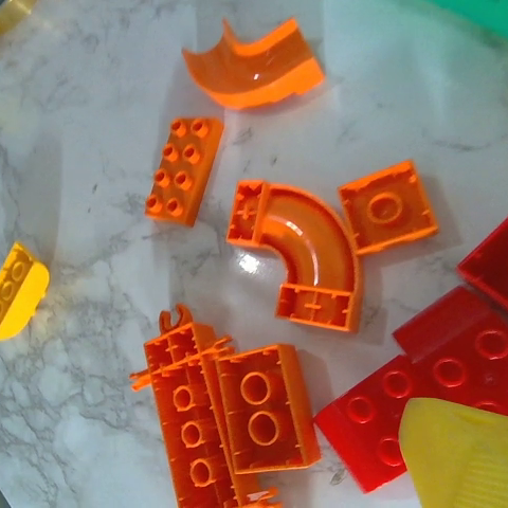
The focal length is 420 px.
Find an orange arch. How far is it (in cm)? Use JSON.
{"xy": [255, 64], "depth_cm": 22.5}
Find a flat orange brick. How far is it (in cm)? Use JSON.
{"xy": [185, 169], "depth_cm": 23.9}
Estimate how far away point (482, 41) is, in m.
0.177
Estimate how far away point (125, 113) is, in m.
0.295
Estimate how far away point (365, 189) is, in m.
0.180
